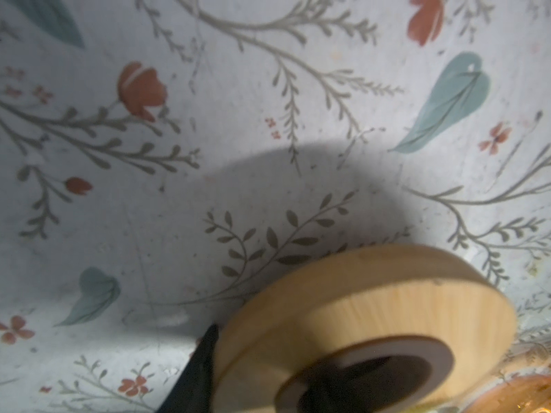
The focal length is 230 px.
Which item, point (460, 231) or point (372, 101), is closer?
point (372, 101)

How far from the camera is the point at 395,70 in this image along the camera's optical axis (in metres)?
0.07

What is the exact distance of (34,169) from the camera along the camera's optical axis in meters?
0.06

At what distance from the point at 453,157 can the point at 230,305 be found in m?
0.10

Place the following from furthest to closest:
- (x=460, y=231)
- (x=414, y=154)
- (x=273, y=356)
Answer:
(x=460, y=231) → (x=414, y=154) → (x=273, y=356)

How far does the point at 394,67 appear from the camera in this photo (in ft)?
0.23

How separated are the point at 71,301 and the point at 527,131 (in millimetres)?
169

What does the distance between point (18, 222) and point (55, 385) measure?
0.07 meters

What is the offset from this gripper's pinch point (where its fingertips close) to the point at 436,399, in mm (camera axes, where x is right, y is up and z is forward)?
(70, -20, 2)

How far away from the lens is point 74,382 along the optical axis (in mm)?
88

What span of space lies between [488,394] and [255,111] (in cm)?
23.5

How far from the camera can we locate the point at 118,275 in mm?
74

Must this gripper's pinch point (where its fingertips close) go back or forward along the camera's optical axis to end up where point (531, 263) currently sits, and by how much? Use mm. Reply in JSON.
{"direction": "forward", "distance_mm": 29}

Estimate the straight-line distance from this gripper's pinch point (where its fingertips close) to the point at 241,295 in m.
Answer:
0.02

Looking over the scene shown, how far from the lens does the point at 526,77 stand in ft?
0.26

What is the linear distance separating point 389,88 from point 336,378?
81 millimetres

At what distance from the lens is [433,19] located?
6.6 centimetres

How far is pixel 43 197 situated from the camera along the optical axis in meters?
0.06

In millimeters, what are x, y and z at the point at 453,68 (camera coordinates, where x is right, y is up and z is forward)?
(53, 39, 73)

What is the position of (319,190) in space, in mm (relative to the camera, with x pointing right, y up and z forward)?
(14, 5, 79)

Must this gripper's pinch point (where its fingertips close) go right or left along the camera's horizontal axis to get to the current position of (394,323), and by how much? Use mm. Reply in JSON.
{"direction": "right", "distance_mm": 37}

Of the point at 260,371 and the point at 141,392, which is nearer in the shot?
the point at 260,371

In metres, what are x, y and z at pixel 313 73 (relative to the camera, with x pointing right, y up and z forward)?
(0.010, 0.034, 0.064)

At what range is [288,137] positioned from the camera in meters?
0.07

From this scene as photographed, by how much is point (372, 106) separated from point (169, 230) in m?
0.07

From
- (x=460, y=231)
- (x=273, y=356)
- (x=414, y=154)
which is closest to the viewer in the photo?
(x=273, y=356)

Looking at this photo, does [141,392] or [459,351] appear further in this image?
[141,392]
